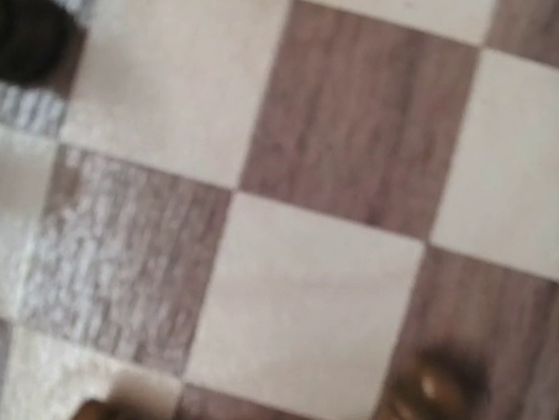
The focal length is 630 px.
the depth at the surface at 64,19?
9.5 centimetres
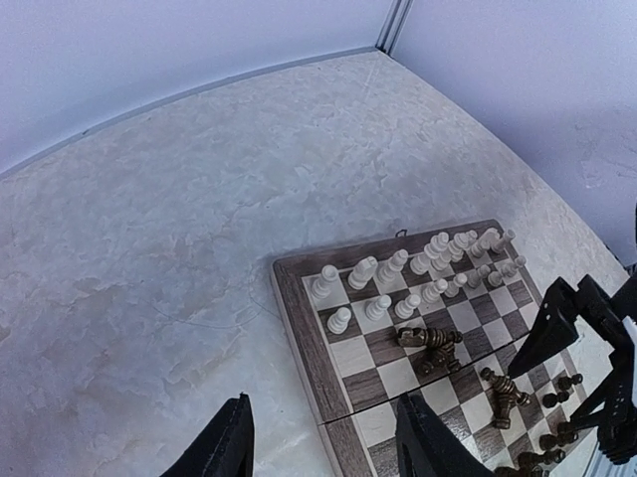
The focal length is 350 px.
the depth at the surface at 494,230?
34.4 centimetres
